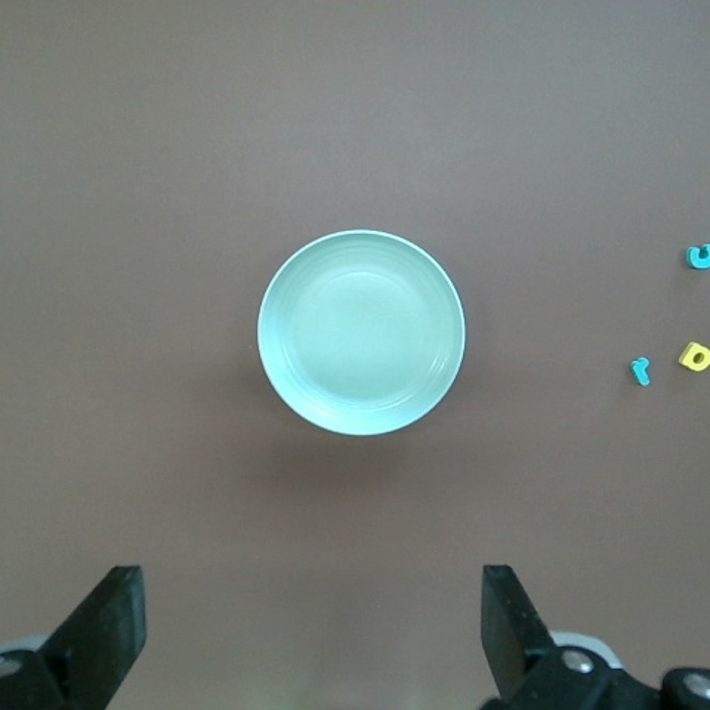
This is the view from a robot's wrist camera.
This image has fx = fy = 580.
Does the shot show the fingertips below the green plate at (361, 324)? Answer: Yes.
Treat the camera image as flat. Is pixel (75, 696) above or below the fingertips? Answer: Below.
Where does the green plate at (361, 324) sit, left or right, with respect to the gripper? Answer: Right.
